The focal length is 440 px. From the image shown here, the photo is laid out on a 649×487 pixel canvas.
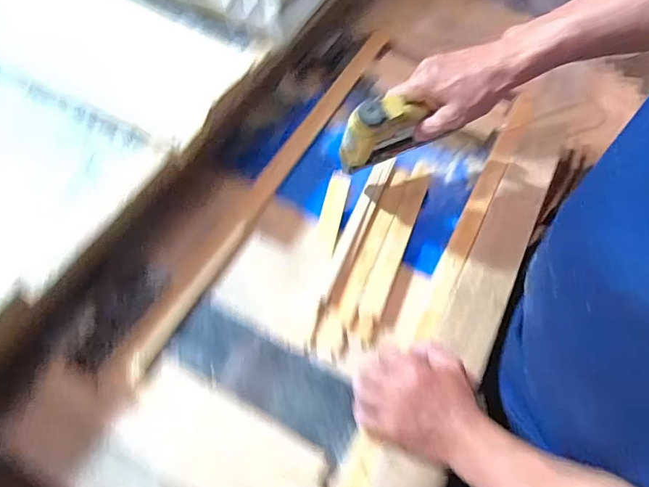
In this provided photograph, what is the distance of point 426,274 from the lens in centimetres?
58.5

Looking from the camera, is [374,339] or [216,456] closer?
[216,456]

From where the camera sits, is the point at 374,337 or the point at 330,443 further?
the point at 374,337

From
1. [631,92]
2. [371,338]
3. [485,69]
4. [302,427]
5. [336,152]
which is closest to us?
[485,69]

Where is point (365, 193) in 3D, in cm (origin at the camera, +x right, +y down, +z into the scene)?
(5.6, -6.9, 60.9)

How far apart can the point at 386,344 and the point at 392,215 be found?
176 mm

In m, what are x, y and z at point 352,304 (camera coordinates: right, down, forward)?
(0.035, 0.075, 0.545)

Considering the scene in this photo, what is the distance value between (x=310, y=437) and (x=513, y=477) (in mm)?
216

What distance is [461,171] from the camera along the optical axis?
0.672 m

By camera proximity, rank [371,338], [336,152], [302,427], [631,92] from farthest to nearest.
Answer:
[631,92] → [336,152] → [371,338] → [302,427]

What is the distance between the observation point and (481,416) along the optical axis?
43.0 centimetres

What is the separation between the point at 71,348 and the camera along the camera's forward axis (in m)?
0.497

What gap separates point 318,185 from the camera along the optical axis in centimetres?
63.4

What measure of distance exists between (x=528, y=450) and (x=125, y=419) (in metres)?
0.389

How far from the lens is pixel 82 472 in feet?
1.421

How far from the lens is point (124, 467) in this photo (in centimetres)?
43.9

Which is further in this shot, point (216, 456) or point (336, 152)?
point (336, 152)

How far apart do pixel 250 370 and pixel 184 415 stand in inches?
3.27

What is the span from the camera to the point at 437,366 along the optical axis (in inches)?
19.00

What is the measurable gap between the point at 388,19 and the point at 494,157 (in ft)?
1.104

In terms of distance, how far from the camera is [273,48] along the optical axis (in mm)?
605

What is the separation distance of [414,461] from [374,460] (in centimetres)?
4.1

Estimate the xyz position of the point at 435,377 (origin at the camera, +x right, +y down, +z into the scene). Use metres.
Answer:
(0.115, 0.139, 0.460)
